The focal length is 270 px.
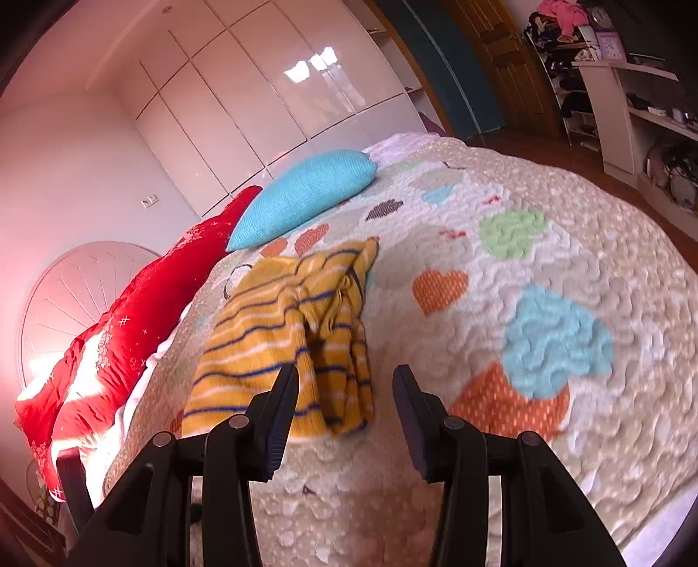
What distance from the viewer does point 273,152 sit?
1.89 m

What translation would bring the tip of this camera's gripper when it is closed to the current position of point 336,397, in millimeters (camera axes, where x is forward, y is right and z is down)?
(48, -7, 30)

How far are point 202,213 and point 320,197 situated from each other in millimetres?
2196

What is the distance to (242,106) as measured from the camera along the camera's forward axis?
161.8cm

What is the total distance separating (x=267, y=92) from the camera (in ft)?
5.11

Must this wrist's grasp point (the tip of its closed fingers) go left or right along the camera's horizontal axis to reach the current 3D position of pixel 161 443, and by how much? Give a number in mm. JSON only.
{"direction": "left", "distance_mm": 57}

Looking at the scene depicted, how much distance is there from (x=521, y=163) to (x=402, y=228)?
23.0 centimetres

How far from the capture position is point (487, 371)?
0.15 meters

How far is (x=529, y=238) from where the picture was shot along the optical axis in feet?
0.69

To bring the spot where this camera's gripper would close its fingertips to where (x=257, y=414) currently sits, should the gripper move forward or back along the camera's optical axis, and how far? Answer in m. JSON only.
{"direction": "back", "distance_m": 0.048}

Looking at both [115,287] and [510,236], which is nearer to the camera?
[510,236]

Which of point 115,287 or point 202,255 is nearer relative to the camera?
point 202,255

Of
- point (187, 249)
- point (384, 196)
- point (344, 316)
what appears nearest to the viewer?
point (344, 316)

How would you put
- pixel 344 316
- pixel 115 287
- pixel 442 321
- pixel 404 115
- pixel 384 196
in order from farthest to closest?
pixel 404 115 > pixel 115 287 > pixel 384 196 > pixel 344 316 > pixel 442 321

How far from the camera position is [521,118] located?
1.77 m

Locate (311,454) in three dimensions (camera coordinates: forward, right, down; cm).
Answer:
(18.0, -2.5, 11.6)

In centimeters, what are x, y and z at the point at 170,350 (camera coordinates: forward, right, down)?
(54.0, -41.7, 11.9)

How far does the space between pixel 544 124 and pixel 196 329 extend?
9.264 ft

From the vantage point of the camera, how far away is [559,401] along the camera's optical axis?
0.11 meters

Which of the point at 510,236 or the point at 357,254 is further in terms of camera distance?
the point at 357,254

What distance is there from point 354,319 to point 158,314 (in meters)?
0.69

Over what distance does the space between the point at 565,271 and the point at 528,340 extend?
7.7cm

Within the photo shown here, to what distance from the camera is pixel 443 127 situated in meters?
2.16

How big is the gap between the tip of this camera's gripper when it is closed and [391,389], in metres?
0.08

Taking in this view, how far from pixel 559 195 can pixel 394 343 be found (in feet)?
0.85

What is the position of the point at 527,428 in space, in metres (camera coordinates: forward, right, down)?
(0.113, 0.104, 0.072)

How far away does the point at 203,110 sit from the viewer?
1.61 meters
